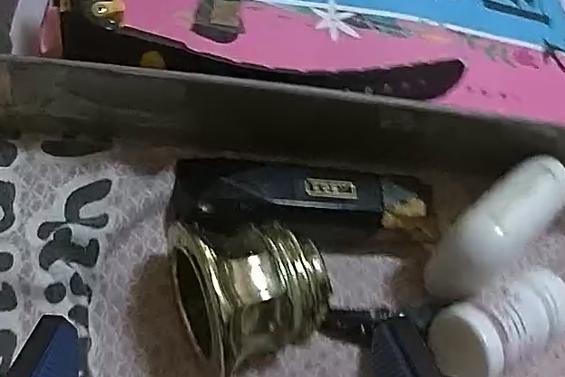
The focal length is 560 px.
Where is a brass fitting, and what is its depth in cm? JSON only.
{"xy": [249, 294], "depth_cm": 13.0}
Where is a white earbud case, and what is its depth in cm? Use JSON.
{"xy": [503, 226], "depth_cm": 14.8}
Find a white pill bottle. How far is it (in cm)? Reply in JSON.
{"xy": [503, 325], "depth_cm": 14.1}
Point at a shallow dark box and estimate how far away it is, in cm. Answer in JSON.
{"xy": [331, 127], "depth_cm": 15.8}
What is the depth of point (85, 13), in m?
0.139
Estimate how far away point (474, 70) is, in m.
0.195
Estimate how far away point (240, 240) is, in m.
0.138
